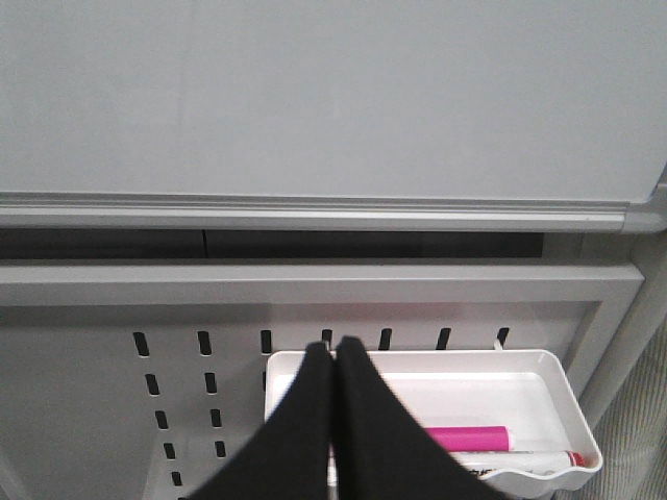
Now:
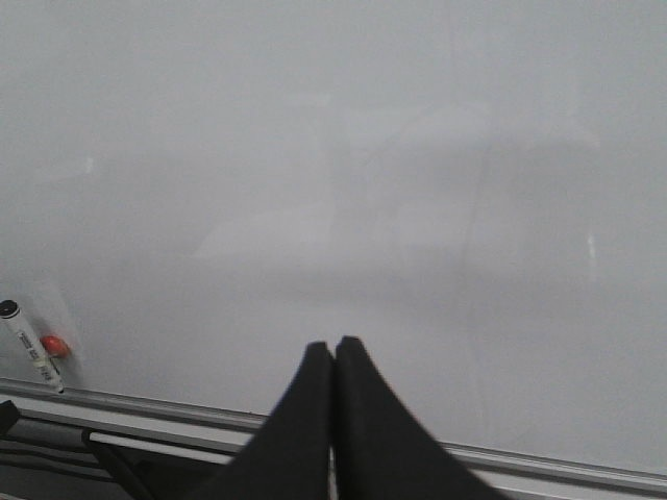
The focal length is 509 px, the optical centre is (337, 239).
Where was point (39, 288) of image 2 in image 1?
out of view
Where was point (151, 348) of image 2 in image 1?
out of view
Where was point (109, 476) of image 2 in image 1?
out of view
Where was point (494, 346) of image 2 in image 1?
out of view
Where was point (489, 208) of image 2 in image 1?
out of view
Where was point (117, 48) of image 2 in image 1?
out of view
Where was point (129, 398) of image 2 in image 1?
out of view
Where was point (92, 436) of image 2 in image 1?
out of view
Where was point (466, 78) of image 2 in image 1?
out of view
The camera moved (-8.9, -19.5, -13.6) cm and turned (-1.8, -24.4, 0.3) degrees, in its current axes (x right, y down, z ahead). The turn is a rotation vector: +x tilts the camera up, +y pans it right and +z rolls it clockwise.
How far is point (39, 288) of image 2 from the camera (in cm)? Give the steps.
In image 1: out of view, so can't triangulate
Depth ~ 44.1 cm
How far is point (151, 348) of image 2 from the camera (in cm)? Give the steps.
In image 1: out of view, so can't triangulate
Depth ~ 45.5 cm
